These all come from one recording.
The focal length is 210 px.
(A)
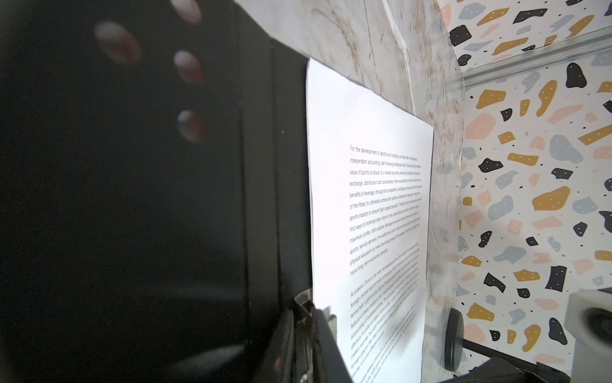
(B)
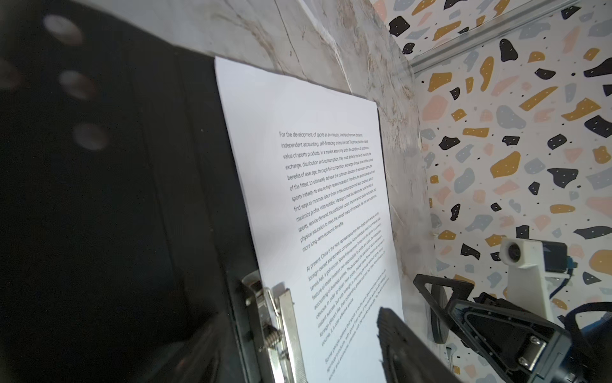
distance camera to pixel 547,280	23.3 cm
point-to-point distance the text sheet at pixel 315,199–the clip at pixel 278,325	8.1 cm
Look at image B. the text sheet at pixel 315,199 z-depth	16.0 cm
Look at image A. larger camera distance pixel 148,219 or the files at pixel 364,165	the files at pixel 364,165
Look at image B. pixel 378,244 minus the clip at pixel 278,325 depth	12.9 cm
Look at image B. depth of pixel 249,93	12.1 cm
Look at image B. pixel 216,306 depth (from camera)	9.6 cm
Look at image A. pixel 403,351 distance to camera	22.1 cm
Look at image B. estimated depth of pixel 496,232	51.8 cm
